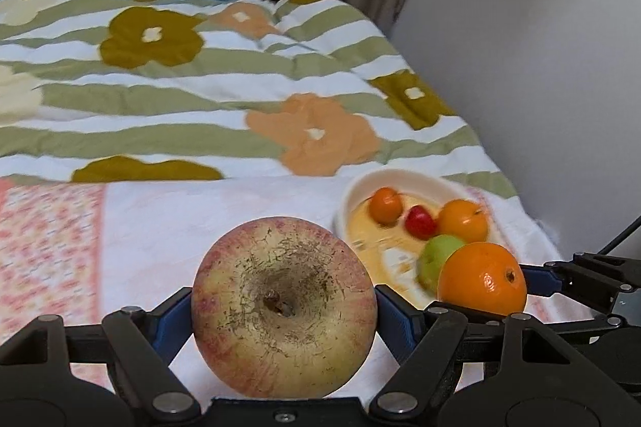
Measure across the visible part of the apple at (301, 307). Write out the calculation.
Real size ≈ 6.4 cm
Edge pixels: (191, 307), (376, 307)
Size in pixels = 376 - 191 = 185 px
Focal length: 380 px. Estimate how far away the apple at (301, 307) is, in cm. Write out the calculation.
Depth = focal length * real size / size in pixels = 380 * 6.4 / 185 = 13.1 cm
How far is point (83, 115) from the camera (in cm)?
66.5
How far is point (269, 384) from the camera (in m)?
0.113
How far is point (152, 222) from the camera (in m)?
0.337
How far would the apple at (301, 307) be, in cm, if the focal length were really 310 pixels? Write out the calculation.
Depth = focal length * real size / size in pixels = 310 * 6.4 / 185 = 10.7 cm
